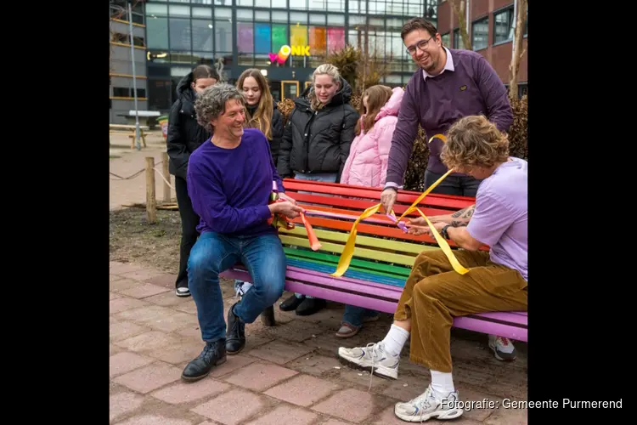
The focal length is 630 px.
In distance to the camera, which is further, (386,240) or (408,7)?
(408,7)

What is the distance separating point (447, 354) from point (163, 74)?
136 ft

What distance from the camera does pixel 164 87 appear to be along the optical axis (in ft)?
140

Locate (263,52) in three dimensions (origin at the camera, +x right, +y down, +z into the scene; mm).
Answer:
(-3690, -10785, 42625)

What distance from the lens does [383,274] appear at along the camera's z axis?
158 inches

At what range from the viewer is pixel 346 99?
5379 mm

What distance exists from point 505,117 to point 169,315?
2907 millimetres

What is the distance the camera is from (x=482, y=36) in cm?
3234

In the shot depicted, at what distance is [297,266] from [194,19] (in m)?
40.2

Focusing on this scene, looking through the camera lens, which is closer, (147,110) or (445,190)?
(445,190)

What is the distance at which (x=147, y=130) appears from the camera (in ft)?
111

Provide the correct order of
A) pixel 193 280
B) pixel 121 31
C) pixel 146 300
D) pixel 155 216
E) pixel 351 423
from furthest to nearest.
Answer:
pixel 121 31
pixel 155 216
pixel 146 300
pixel 193 280
pixel 351 423

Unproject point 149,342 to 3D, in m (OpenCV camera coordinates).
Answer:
(-1.18, 0.90, 4.39)

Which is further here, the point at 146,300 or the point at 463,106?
the point at 146,300

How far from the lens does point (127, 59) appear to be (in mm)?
40531

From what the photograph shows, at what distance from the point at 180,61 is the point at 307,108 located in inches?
1533

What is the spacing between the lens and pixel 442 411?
125 inches

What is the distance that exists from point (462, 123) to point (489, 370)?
5.16 feet

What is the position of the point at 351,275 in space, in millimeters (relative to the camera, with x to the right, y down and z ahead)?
(207, 401, 4008)

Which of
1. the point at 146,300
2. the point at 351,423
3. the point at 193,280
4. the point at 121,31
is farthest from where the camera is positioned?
the point at 121,31

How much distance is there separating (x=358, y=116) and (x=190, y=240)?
5.91 ft

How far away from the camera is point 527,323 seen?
3.14 metres

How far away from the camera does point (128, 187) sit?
13.1 metres
